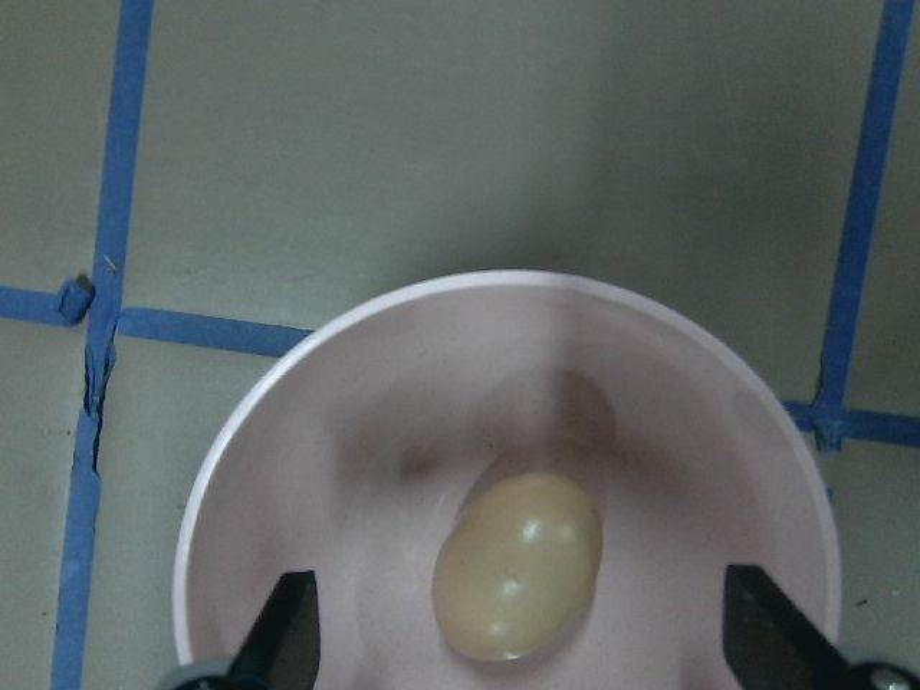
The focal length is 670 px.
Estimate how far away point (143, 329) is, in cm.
21.1
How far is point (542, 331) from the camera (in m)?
0.173
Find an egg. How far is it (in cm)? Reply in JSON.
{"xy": [519, 559], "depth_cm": 17.8}
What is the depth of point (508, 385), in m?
0.202
